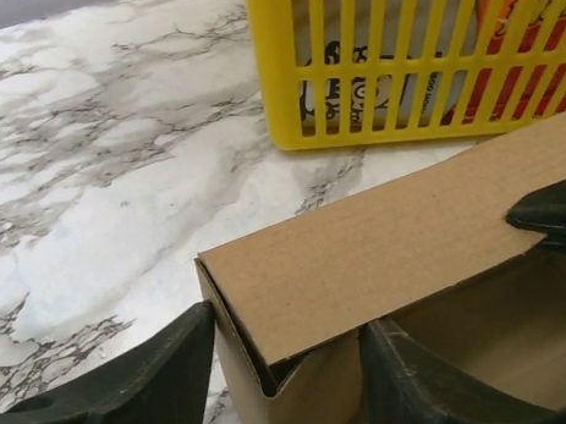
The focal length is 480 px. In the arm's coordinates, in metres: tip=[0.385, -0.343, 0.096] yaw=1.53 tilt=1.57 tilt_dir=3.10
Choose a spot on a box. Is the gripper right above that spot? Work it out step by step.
Box: pixel (422, 248)
Going straight down, the gripper lands at: (287, 315)
Gap right in the picture ≈ 0.041 m
Gap up in the picture ≈ 0.015 m
Picture right, in the arm's axes = (cos(yaw), sin(yaw)) = (cos(1.53), sin(1.53)) = (0.041, 0.999)
Picture up, in the arm's axes = (-sin(yaw), cos(yaw)) = (-0.999, 0.041)
Move = gap right · picture right + gap up · picture up = 0.041 · (0.041, 0.999) + 0.015 · (-0.999, 0.041) = (-0.013, 0.042) m
Target = tip + move = (0.385, -0.343) + (-0.013, 0.042) = (0.372, -0.301) m
Distance to move = √((-0.013)² + 0.042²) = 0.044 m
Lined up (within 0.02 m)? 0.044 ≥ 0.02, so no
